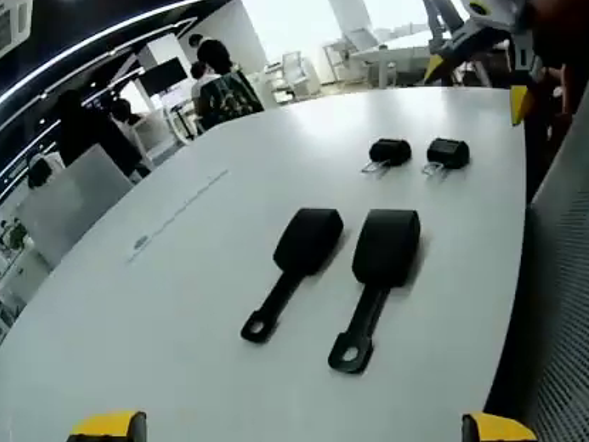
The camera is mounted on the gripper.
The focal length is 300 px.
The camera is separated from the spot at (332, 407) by 18 centimeters.
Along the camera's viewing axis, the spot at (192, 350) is 26 centimeters out.
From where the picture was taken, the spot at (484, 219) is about 27 centimeters away.
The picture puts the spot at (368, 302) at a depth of 23 centimeters.
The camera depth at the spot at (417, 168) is 39 centimeters.
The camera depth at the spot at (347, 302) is 25 centimeters.
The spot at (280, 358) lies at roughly 23 centimeters from the camera.
